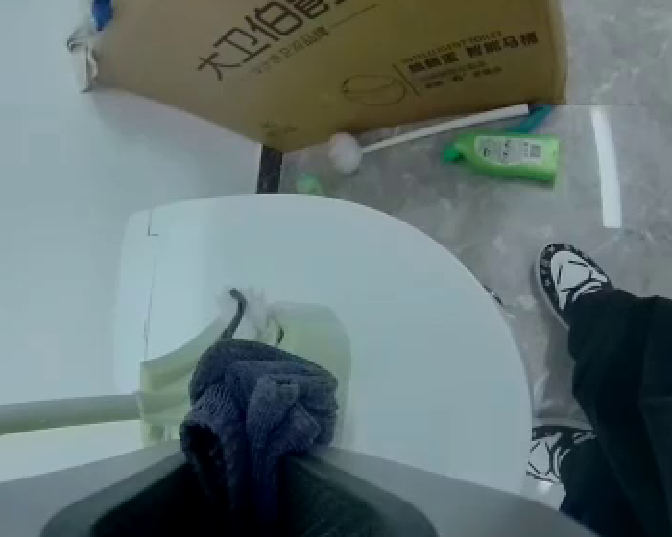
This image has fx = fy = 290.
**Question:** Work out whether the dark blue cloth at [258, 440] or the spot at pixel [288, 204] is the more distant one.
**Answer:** The spot at pixel [288, 204]

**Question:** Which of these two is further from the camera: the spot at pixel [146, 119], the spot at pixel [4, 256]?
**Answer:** The spot at pixel [146, 119]

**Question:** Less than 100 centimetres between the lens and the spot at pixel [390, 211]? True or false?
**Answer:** True

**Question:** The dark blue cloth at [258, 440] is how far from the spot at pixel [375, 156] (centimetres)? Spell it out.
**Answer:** Seventy-nine centimetres

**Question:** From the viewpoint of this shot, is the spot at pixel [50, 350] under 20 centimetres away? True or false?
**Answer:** False

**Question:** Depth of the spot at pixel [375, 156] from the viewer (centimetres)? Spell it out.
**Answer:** Seventy-seven centimetres

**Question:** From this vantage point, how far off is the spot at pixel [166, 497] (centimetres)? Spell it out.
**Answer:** Six centimetres

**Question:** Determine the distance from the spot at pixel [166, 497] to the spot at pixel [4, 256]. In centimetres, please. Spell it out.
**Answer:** Seventy-three centimetres

